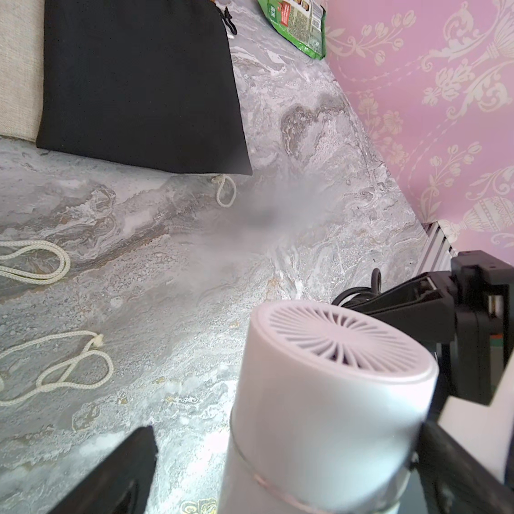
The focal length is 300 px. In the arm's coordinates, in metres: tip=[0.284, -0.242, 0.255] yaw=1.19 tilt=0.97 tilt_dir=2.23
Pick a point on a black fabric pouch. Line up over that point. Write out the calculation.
Black fabric pouch: at (142, 102)
Spot straight below the gripper: (287, 438)
Gap right in the picture ≈ -0.035 m
Gap up in the picture ≈ 0.283 m
Picture right, in the arm's axes = (cos(yaw), sin(yaw)) = (cos(1.19), sin(1.19)) = (0.372, 0.928)
Picture up, in the arm's axes = (-sin(yaw), cos(yaw)) = (-0.928, 0.372)
Move = gap right * picture right + gap up * picture up = -0.035 * (0.372, 0.928) + 0.283 * (-0.928, 0.372) = (-0.276, 0.073) m
Target = tip + move = (0.284, -0.242) + (-0.276, 0.073) = (0.008, -0.169) m
Distance to move = sqrt((-0.276)^2 + 0.073^2) = 0.285 m
Lined up already (within 0.02 m)? 0.285 >= 0.02, so no
